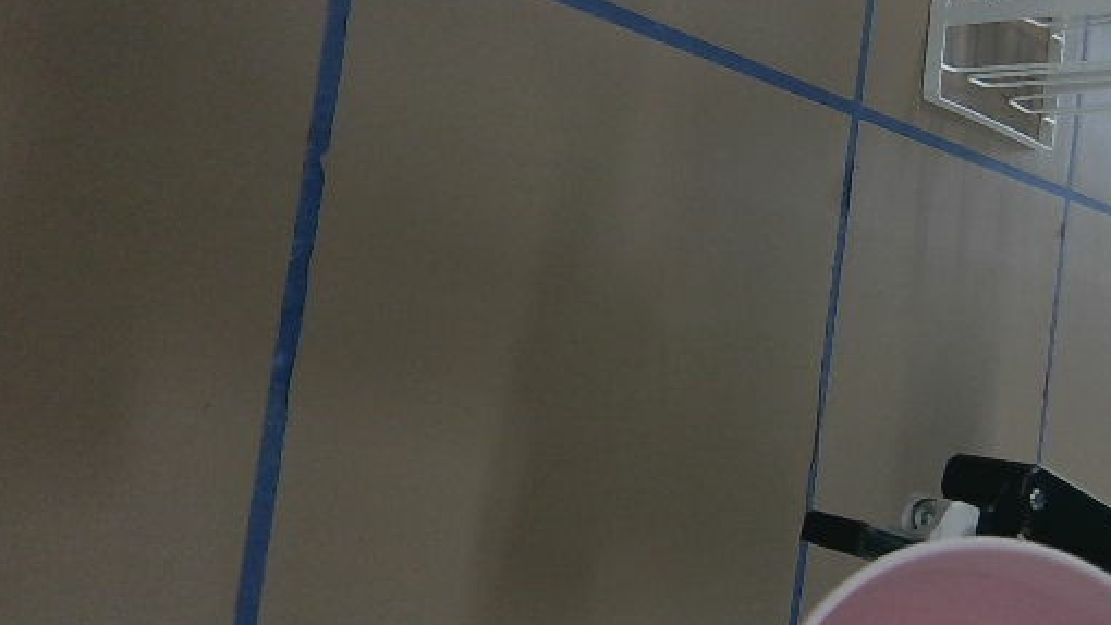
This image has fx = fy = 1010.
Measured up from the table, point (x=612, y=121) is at 0.000 m.
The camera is 0.385 m above the table.
